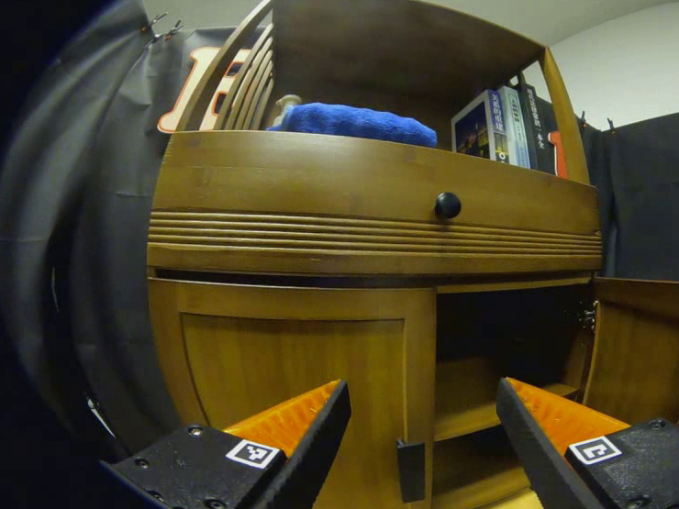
* **the wooden shelf at 479,413 vs point 289,373 closest:** Point 289,373
* **the flat black handle at 411,469 depth estimate:** 251 millimeters
* **the brown wooden double-door shoe cabinet at 378,187 camera depth:** 253 millimeters
* **farthest of the folded blue towel at 354,122 and the round black knob at 449,206:** The folded blue towel
* **point 178,286 distance to camera:** 233 millimeters
* **lens-to-point 538,328 distance:** 393 millimeters
